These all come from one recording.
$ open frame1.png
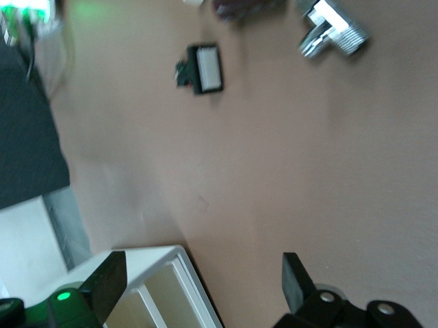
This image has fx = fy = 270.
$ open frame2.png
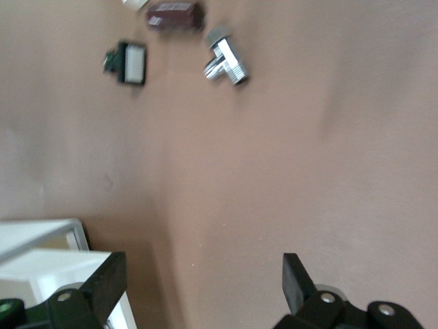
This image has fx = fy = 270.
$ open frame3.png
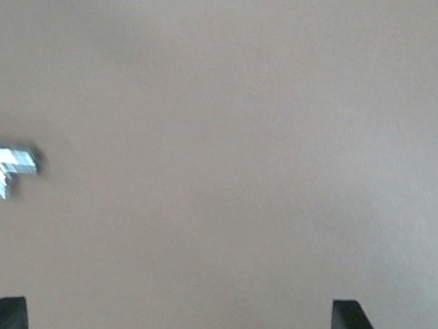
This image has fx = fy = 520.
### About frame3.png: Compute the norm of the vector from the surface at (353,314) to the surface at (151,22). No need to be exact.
29 cm

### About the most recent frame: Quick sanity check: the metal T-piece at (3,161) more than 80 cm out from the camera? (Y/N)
N

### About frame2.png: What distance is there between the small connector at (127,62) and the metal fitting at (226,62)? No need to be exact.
13 cm

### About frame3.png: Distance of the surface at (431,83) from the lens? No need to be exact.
39 cm

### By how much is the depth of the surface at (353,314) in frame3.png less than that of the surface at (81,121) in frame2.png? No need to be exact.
27 cm

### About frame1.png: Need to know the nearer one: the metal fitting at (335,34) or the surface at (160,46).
the metal fitting at (335,34)

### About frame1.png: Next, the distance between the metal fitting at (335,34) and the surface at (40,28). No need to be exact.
51 cm

